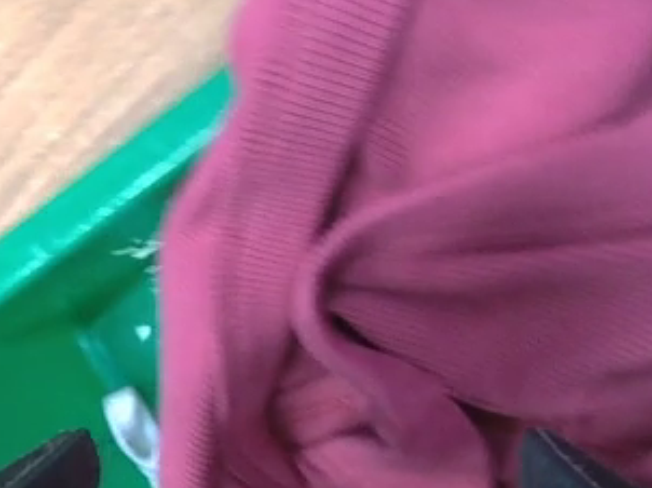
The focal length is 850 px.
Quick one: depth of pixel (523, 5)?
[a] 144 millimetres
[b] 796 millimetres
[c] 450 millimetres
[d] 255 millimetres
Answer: a
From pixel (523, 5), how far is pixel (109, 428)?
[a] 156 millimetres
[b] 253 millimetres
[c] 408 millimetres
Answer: a
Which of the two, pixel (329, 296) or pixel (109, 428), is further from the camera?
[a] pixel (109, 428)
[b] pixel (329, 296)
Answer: a
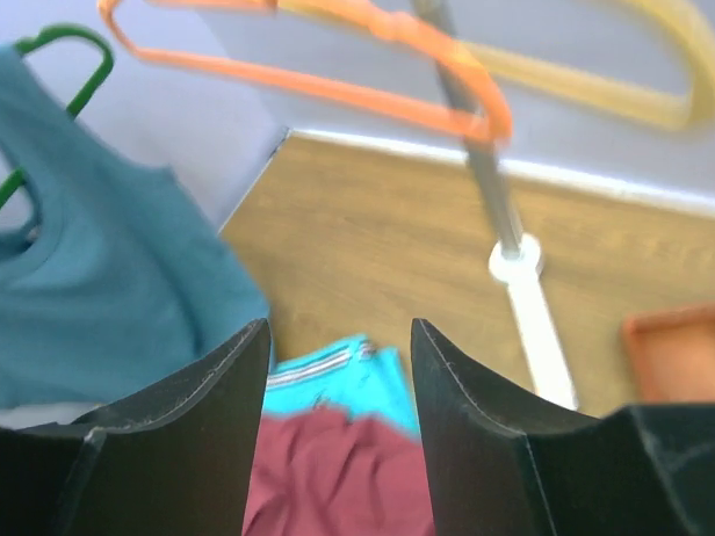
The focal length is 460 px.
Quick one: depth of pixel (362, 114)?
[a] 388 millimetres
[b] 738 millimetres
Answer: b
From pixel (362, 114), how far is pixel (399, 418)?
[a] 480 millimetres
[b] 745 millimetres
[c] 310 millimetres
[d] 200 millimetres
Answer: a
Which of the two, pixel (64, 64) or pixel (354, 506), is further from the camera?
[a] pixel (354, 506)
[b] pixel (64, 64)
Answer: b
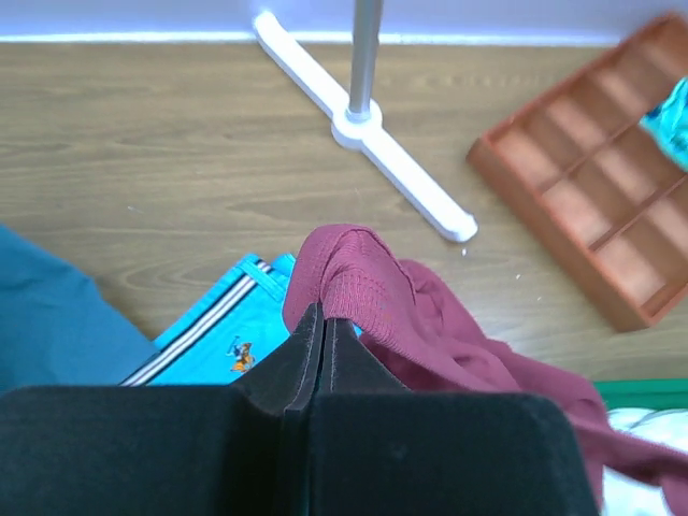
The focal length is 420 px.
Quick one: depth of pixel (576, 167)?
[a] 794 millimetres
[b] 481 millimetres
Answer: b
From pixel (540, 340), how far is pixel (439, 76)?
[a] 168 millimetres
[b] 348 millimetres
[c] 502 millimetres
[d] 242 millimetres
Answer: b
